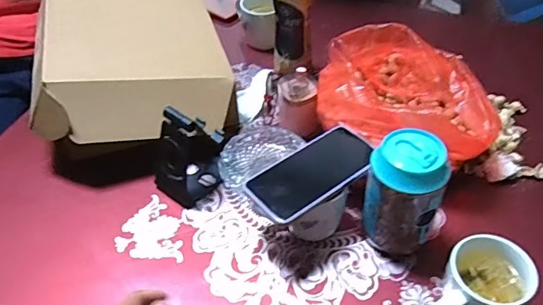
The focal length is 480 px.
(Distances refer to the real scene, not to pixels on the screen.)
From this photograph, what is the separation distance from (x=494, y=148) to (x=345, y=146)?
23.4cm

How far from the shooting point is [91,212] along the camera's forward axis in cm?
66.8

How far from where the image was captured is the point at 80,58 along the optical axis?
66.2cm

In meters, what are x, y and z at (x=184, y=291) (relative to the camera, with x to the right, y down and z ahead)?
(-0.101, 0.161, 0.555)

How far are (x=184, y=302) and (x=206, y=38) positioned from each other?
41.3cm

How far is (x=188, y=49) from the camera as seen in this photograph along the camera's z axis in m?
0.727

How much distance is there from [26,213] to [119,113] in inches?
7.64

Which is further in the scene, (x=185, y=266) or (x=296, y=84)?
(x=296, y=84)

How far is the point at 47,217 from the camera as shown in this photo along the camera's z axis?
667mm

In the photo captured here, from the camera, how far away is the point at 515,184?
0.650 metres

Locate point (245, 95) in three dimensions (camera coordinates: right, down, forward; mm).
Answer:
(-44, -96, 799)

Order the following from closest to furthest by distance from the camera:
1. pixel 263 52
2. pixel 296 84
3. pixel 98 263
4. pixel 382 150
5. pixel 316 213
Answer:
pixel 382 150 → pixel 316 213 → pixel 98 263 → pixel 296 84 → pixel 263 52

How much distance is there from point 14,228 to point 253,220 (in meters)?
0.330

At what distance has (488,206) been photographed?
0.622 m

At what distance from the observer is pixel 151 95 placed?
0.667m

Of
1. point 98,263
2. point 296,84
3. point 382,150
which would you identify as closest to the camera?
point 382,150

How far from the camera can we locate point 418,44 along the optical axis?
2.207 ft

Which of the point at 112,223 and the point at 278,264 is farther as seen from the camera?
the point at 112,223

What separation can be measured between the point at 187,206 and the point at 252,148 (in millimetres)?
129

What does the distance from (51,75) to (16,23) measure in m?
0.729

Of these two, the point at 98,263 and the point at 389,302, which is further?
the point at 98,263

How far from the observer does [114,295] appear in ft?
1.949

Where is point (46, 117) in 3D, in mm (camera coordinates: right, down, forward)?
(-294, -45, 625)
